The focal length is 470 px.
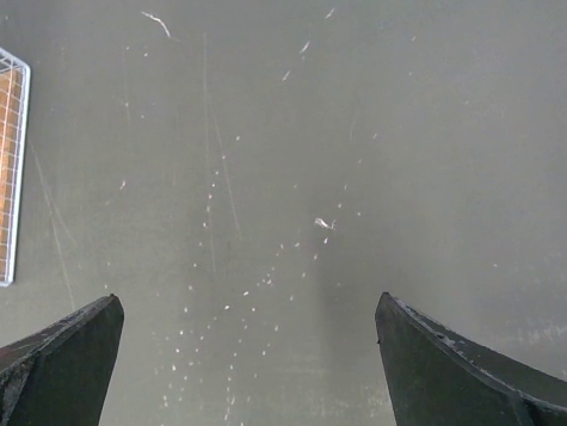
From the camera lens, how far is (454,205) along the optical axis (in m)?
0.26

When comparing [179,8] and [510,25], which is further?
[179,8]

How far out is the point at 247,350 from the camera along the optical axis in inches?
11.27

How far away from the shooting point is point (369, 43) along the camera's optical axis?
30.5 cm

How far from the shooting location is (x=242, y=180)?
1.034 feet

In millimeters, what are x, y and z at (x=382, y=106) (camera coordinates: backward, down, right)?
(-292, -64, 60)

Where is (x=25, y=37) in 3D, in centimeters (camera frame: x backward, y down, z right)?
(-43.2, -16.4, -24.1)

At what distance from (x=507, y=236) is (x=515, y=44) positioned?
110 millimetres

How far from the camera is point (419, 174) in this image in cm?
27.5

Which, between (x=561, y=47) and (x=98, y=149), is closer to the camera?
(x=561, y=47)

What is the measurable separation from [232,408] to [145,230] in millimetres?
139

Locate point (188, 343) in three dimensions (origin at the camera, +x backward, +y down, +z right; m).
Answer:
(-0.302, 0.086, -0.063)

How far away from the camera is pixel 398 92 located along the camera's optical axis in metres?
0.29

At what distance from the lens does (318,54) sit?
317 mm

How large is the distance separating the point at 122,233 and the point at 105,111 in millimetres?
105

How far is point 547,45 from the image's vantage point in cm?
26.7

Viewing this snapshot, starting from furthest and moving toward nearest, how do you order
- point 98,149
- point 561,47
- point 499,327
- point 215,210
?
1. point 98,149
2. point 215,210
3. point 561,47
4. point 499,327

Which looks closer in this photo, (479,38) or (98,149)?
(479,38)

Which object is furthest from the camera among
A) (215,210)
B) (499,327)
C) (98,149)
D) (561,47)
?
(98,149)

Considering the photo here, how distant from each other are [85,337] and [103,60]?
1.095 ft

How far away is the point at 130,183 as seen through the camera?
349mm

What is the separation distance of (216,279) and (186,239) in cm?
3.8

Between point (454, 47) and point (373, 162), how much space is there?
8.2 cm
